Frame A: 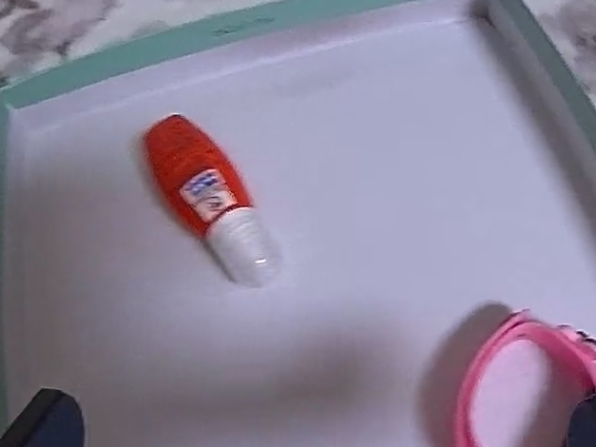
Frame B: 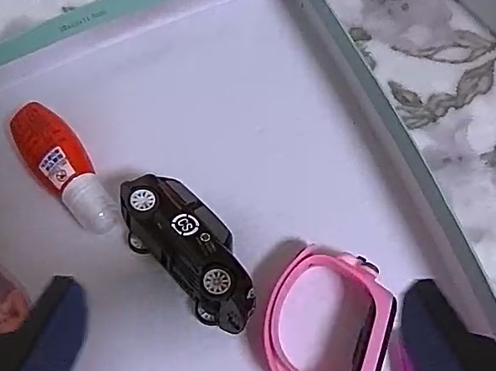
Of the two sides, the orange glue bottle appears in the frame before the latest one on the left.
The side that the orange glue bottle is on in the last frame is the left.
